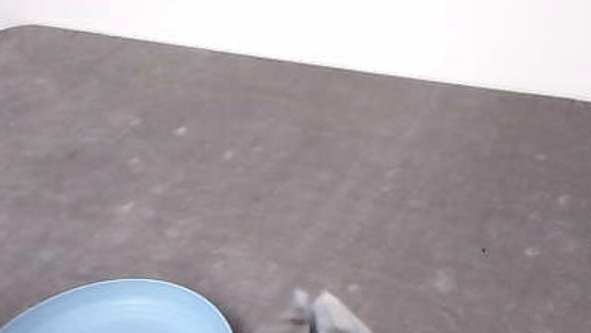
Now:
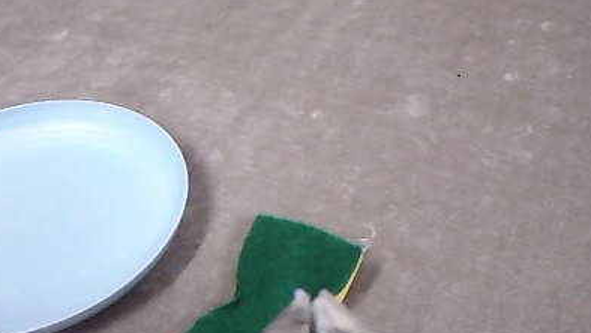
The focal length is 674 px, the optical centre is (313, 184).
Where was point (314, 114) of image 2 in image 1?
[350, 288]
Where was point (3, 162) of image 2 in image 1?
out of view
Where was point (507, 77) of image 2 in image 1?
[529, 252]
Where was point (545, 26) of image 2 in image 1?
[562, 200]
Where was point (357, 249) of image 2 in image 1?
out of view
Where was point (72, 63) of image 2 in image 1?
[136, 235]
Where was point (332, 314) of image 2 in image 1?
on the gripper
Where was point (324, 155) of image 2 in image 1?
hidden
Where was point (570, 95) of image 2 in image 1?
[588, 271]
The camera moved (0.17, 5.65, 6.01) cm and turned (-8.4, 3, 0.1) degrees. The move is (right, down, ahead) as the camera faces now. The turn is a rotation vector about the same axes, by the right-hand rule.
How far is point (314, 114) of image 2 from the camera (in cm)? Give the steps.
In image 1: (350, 288)
Lens distortion: small
Without the rotation = (350, 288) rotated by (8.4, -3, -0.1) degrees = (314, 188)
Parallax in y = 188 − 114 = 74 px
Pixels from centre = 188 − 184 = 4 px
Depth = (focal length × move down − pixels from centre × move ahead) / parallax = (674 × 5.65 − 4 × 6.01) / 74 = (3808.1 − 24.04) / 74 = 3784.06 / 74 = 51.1 cm
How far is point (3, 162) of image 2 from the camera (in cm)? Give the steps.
In image 1: out of view, so can't triangulate
Depth ≈ 47.0 cm
